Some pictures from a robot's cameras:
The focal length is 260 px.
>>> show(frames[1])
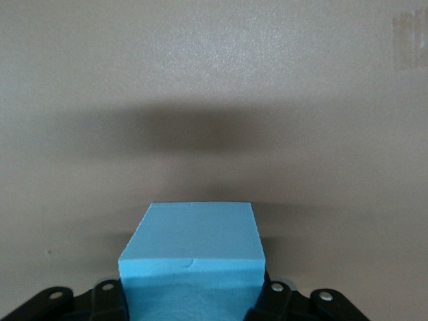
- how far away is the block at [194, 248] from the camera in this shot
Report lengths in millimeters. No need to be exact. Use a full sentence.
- From the viewpoint of this photo, the block at [194, 248] is 122 millimeters away.
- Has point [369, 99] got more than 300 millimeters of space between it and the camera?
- no
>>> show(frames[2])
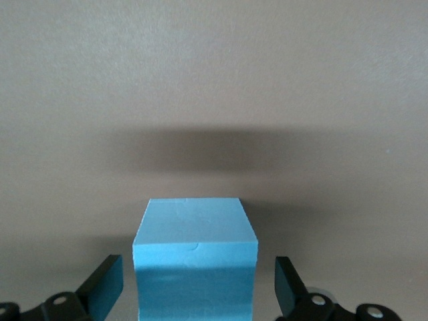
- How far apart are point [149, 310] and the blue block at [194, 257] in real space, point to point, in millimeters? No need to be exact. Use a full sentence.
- distance from point [149, 310] to the blue block at [194, 257] is roughly 37 millimeters
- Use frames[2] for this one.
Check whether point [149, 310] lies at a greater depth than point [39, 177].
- no
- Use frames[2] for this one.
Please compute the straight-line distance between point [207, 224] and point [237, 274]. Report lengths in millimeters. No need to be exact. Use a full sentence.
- The 3D distance between point [207, 224] and point [237, 274] comes to 31 millimeters.
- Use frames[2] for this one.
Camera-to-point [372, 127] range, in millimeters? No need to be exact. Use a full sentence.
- From where the picture was taken, point [372, 127] is about 182 millimeters away.
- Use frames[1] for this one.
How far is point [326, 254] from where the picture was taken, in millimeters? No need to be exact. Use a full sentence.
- As far as I can tell, point [326, 254] is 172 millimeters from the camera.
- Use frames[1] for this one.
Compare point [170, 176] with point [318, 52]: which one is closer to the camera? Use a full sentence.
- Of point [318, 52] and point [170, 176], the one nearer the lens is point [318, 52].
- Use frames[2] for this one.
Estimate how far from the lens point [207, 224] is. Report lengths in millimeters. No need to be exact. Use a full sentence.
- Point [207, 224] lies at roughly 145 millimeters from the camera.
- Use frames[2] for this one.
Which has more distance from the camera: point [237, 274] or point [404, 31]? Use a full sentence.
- Of the two, point [404, 31] and point [237, 274], the farther is point [404, 31].
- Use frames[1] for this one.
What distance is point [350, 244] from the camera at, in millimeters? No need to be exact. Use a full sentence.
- Point [350, 244] is at a depth of 170 millimeters.
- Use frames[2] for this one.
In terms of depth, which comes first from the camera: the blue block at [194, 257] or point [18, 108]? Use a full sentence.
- The nearer to the camera, of the blue block at [194, 257] and point [18, 108], is the blue block at [194, 257].
